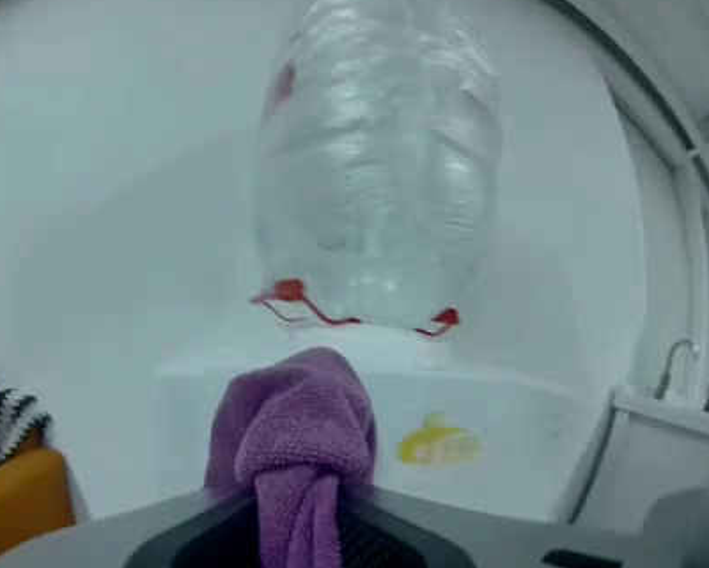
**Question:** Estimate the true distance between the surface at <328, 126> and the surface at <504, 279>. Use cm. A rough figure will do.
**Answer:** around 59 centimetres

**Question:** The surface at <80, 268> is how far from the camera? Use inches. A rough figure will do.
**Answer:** around 15 inches

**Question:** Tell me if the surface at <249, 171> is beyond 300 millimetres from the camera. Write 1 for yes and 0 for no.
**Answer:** 1

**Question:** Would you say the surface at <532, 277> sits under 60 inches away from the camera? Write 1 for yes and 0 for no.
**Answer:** 1

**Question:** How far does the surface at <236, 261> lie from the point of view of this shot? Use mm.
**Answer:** around 468 millimetres

